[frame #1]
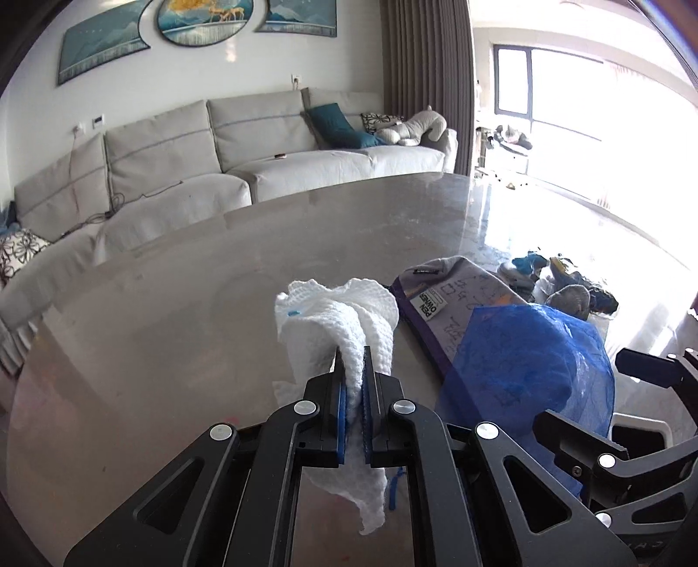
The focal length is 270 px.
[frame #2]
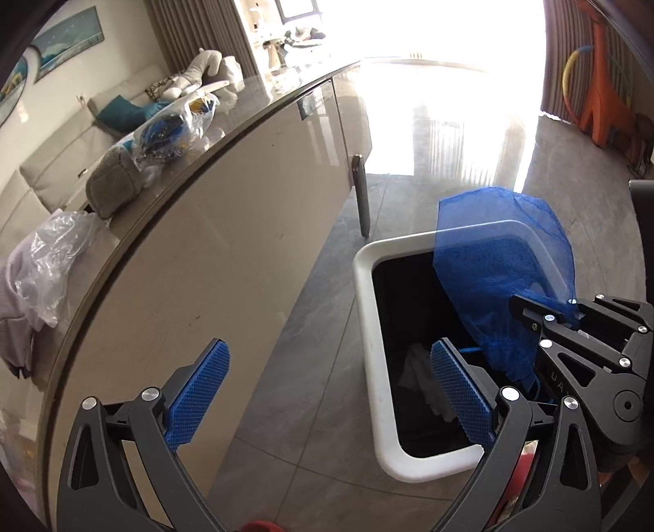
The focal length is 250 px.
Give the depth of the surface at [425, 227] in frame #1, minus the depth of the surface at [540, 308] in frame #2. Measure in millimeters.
306 millimeters.
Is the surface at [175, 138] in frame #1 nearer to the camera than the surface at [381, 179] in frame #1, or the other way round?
The surface at [381, 179] in frame #1.
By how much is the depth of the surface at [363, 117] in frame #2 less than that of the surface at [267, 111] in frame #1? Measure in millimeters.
991 millimeters.
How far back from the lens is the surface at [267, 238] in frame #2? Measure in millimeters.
263 millimeters.
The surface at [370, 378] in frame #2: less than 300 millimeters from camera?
Yes.
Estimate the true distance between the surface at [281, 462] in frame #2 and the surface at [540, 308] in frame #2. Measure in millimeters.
463 millimeters.
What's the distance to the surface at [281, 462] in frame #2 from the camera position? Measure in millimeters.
364 millimeters.
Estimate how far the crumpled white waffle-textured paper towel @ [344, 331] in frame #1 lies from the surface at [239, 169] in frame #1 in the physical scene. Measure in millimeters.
1428 millimeters.
